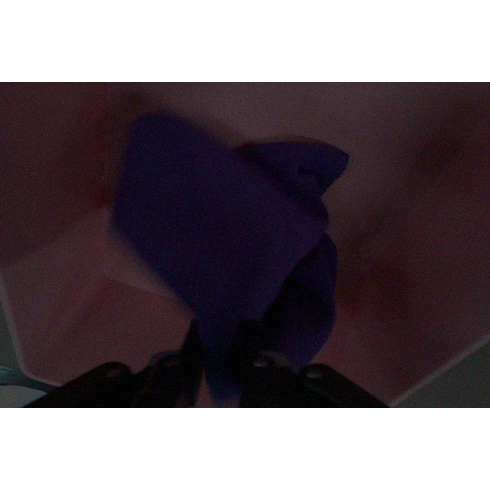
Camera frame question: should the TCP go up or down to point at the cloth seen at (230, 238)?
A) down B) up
B) up
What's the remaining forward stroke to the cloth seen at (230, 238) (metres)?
0.014 metres
